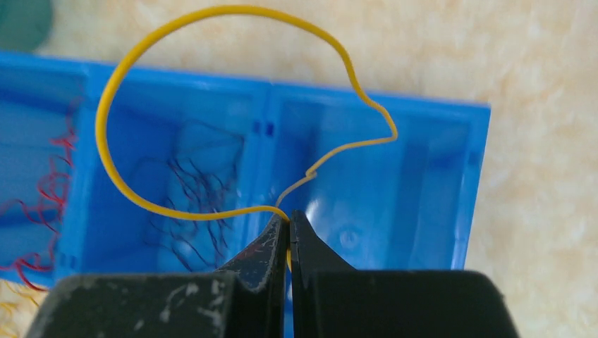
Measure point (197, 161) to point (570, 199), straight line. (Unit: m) 0.381
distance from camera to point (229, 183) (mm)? 343
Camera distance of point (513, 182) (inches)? 11.6
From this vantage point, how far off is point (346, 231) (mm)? 320
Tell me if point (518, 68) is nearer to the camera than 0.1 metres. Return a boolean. False
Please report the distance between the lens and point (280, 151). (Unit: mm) 238
